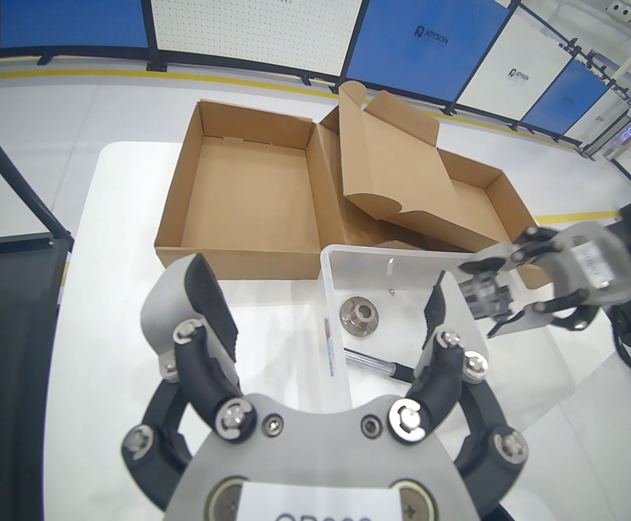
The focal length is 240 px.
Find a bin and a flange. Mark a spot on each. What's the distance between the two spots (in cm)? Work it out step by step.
Bin: pixel (335, 256), depth ≈ 27.6 cm
Flange: pixel (359, 316), depth ≈ 32.2 cm
Difference across the image ≈ 8.8 cm
Depth difference = 32.2 − 27.6 = 4.6 cm
Total distance = √(difference across the image² + depth difference²) = √(8.8² + 4.6²) = 9.9 cm
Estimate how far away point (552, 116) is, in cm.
278.5
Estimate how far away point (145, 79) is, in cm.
148.6
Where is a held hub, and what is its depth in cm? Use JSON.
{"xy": [485, 294], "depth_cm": 23.2}
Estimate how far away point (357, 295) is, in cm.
35.6
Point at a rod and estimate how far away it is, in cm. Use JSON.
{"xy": [374, 365], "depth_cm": 29.7}
